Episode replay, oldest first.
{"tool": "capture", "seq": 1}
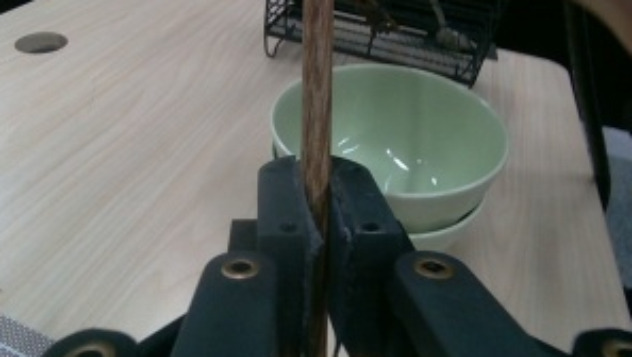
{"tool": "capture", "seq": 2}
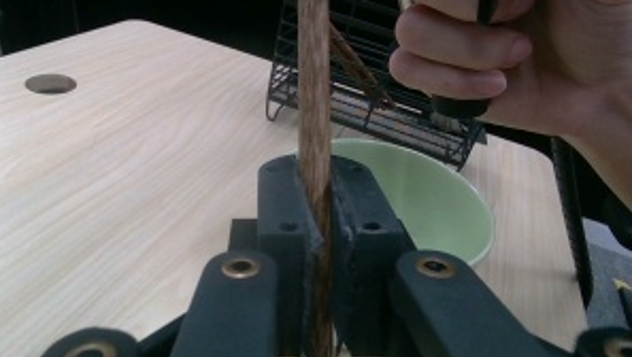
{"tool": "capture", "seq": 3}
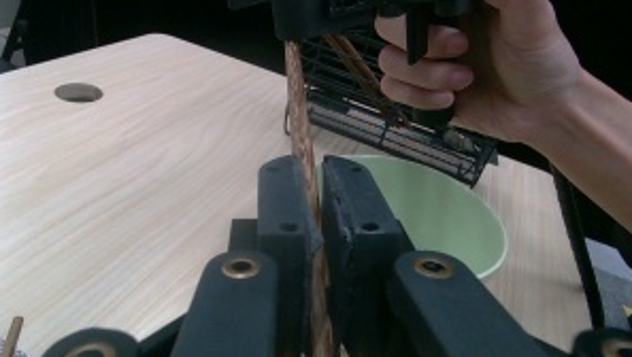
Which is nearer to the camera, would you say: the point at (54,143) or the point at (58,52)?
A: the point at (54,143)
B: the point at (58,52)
A
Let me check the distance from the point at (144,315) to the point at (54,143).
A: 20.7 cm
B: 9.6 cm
A
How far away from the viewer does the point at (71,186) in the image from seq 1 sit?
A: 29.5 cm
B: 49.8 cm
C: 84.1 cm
A
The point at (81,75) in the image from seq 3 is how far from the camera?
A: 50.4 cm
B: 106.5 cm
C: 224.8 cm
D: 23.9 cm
A
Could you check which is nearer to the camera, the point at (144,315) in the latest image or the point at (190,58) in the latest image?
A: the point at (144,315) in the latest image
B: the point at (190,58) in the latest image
A
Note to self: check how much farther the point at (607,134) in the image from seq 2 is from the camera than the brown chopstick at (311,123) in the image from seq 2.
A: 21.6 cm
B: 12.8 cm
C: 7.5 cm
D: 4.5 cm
B
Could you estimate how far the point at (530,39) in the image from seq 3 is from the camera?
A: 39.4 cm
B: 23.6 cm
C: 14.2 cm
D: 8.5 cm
B
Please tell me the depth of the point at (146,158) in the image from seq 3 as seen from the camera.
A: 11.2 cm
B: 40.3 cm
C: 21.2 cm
B
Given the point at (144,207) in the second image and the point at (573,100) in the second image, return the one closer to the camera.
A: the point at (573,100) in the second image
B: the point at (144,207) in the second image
A
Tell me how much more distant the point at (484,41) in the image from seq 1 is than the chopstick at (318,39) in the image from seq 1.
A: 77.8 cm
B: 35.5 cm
B
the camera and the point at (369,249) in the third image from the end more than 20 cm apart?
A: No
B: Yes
A
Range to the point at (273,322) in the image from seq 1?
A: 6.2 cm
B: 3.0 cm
A
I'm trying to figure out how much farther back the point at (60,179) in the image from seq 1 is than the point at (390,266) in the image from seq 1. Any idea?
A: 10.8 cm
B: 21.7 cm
B
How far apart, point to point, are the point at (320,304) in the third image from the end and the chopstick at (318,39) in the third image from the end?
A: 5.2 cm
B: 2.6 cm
A
